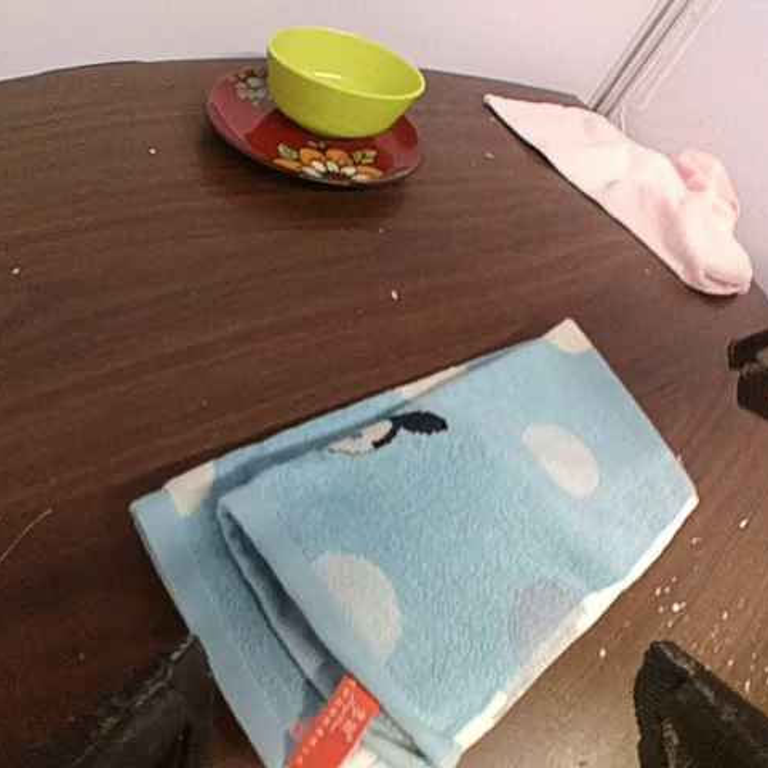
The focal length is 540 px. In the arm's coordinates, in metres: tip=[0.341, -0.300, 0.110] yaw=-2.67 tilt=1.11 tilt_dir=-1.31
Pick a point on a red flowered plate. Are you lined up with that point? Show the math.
Red flowered plate: pixel (247, 119)
Where the gripper would land if lowered vertically: (329, 702)
Gap right in the picture ≈ -0.096 m
Gap up in the picture ≈ 0.329 m
Picture right, in the arm's axes = (cos(yaw), sin(yaw)) = (cos(-2.67), sin(-2.67)) = (-0.891, -0.454)
Picture up, in the arm's axes = (-sin(yaw), cos(yaw)) = (0.454, -0.891)
Move = gap right · picture right + gap up · picture up = -0.096 · (-0.891, -0.454) + 0.329 · (0.454, -0.891) = (0.235, -0.250) m
Goal = tip + move = (0.341, -0.300) + (0.235, -0.250) = (0.576, -0.550) m
Length of the move = √(0.235² + (-0.250)²) = 0.343 m
Lined up (within 0.02 m)? 0.343 ≥ 0.02, so no
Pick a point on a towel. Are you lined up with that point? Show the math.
Towel: pixel (421, 543)
Where the gripper would land if lowered vertically: (329, 702)
Gap right in the picture ≈ 0.031 m
Gap up in the picture ≈ 0.061 m
Picture right, in the arm's axes = (cos(yaw), sin(yaw)) = (cos(-2.67), sin(-2.67)) = (-0.891, -0.454)
Picture up, in the arm's axes = (-sin(yaw), cos(yaw)) = (0.454, -0.891)
Move = gap right · picture right + gap up · picture up = 0.031 · (-0.891, -0.454) + 0.061 · (0.454, -0.891) = (0.000, -0.068) m
Goal = tip + move = (0.341, -0.300) + (0.000, -0.068) = (0.341, -0.368) m
Length of the move = √(0.000² + (-0.068)²) = 0.068 m
Lined up (within 0.02 m)? 0.068 ≥ 0.02, so no
